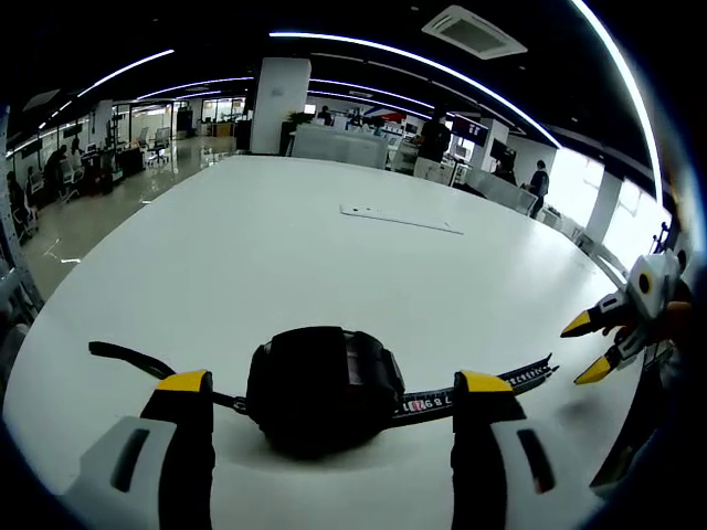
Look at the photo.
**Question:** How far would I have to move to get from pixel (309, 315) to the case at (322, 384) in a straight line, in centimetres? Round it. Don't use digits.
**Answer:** Fourteen centimetres

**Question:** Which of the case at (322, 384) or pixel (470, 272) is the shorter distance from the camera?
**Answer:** The case at (322, 384)

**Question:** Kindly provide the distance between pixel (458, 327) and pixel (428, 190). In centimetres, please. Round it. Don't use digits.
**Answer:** Seventy-two centimetres

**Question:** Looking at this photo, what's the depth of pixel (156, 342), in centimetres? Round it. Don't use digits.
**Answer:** Fifteen centimetres

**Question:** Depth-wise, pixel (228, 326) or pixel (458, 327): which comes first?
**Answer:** Pixel (228, 326)

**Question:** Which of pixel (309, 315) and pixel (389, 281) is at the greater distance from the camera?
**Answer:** Pixel (389, 281)

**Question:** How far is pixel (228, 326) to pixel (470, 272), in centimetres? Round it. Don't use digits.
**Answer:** Thirty-six centimetres

